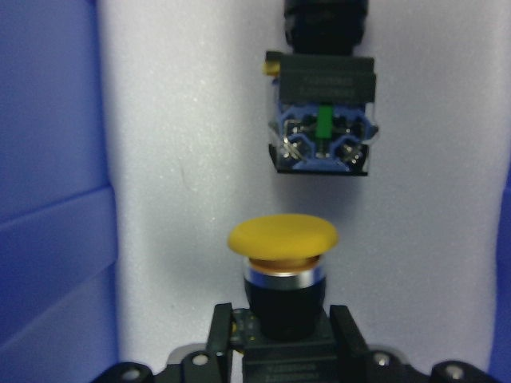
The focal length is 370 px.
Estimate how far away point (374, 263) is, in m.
0.166
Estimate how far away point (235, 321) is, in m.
0.138
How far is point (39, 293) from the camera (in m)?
0.111
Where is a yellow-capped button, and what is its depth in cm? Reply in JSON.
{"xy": [283, 237], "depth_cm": 13.2}
